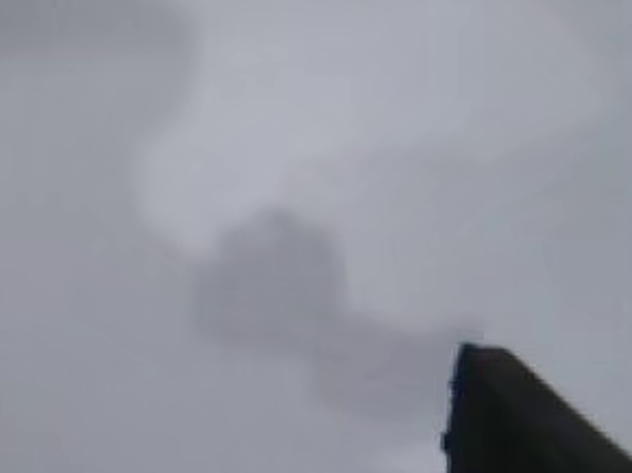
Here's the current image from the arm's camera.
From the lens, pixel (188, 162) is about 24.3cm away.
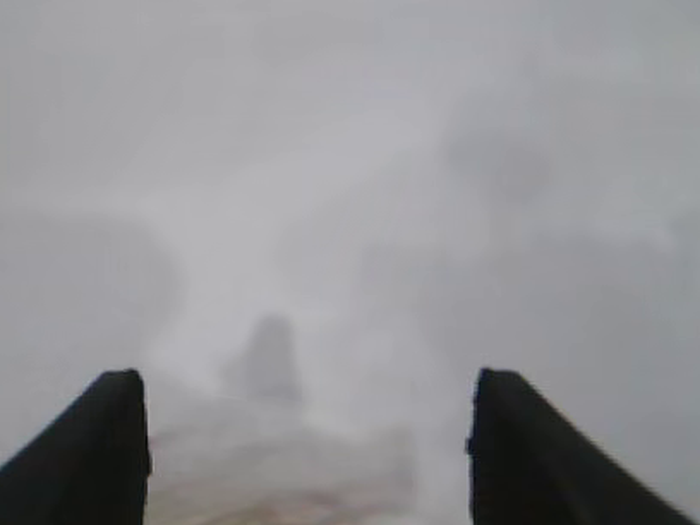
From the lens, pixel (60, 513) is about 8.6cm away.
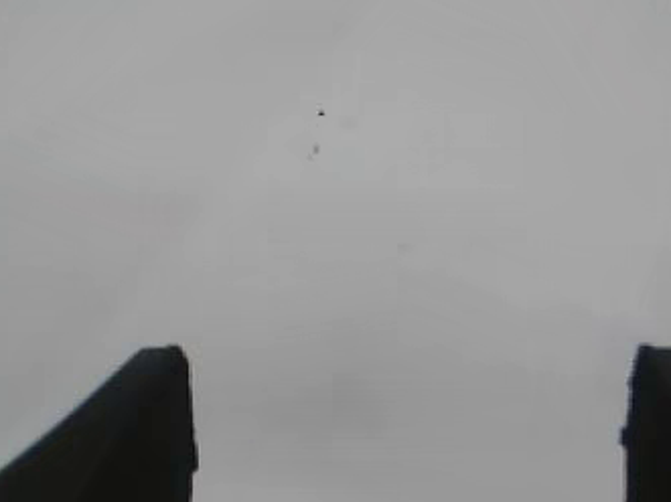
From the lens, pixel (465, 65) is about 43.6cm away.
